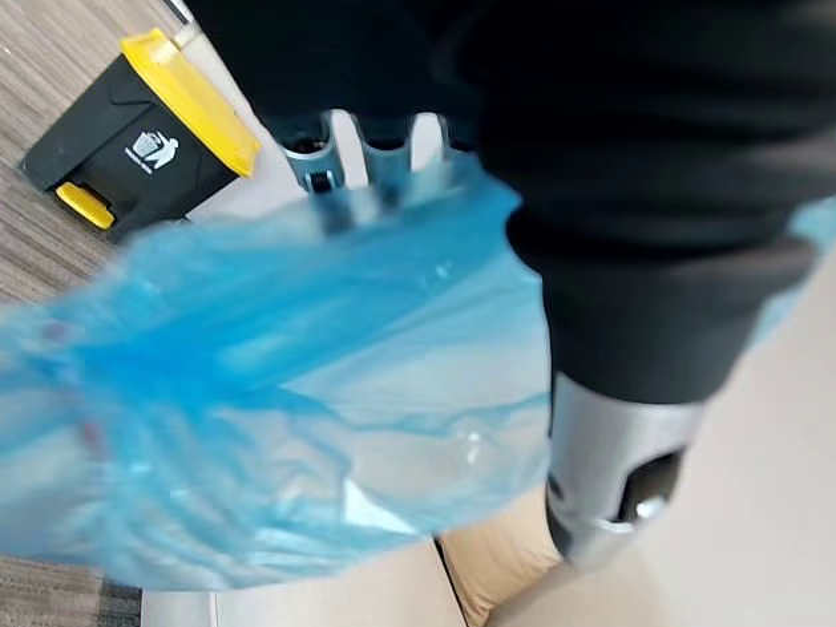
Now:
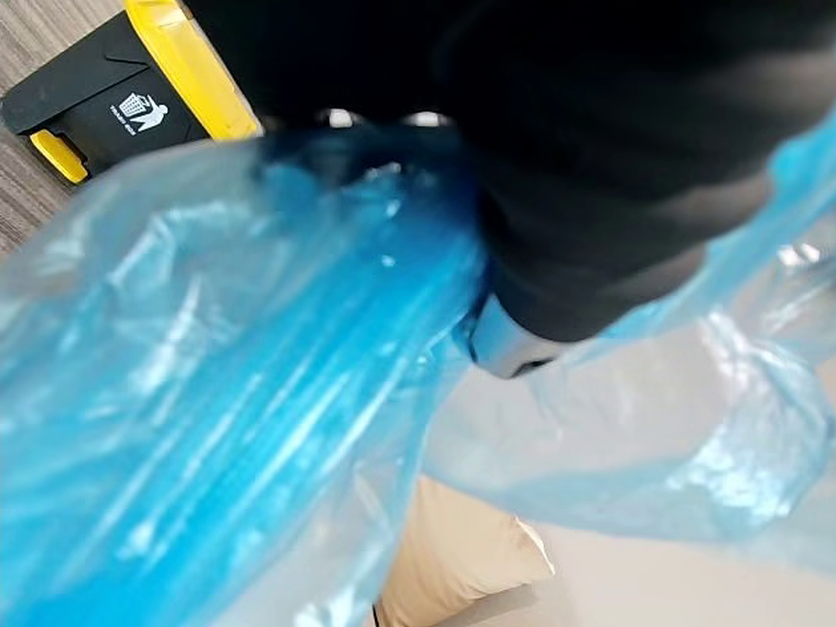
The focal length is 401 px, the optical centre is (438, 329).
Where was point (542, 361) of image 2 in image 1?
moved
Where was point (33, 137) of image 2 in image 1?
[59, 191]
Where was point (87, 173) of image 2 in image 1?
[113, 217]
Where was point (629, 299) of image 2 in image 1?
on the gripper
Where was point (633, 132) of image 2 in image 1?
on the gripper
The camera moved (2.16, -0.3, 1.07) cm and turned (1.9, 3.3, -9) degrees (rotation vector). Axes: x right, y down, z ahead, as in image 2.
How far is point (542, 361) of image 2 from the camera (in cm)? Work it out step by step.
In image 1: it moved, so can't triangulate
Depth by eye ≈ 9.0 cm
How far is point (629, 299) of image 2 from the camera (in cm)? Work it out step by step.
In image 1: it moves with the camera, so can't triangulate
Depth by eye ≈ 6.2 cm
